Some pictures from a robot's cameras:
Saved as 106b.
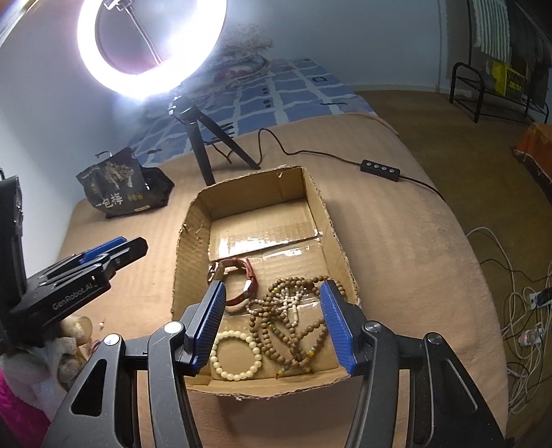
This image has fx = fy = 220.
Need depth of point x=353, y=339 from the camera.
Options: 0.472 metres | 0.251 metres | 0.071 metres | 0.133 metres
0.071 metres
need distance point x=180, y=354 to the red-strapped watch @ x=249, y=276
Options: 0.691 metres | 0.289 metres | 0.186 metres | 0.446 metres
0.186 metres
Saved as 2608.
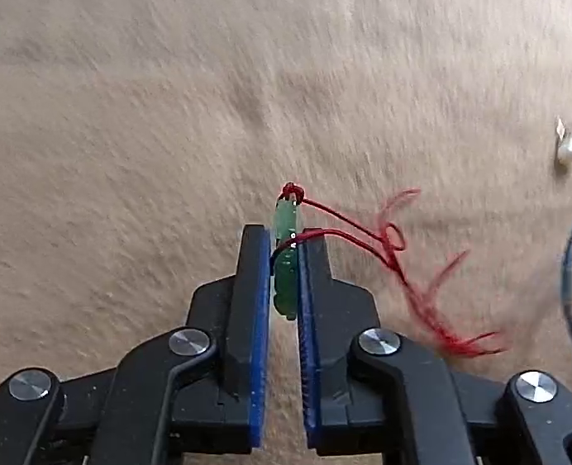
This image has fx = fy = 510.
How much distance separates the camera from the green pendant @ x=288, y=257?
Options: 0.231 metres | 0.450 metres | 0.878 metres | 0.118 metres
0.118 metres
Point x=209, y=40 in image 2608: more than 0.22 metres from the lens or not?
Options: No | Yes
No
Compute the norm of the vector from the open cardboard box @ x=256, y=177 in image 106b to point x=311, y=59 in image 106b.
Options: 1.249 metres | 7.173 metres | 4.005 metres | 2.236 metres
1.249 metres
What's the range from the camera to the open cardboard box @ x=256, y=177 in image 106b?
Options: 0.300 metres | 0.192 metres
0.300 metres
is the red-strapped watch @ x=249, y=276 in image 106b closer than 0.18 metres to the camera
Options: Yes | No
No
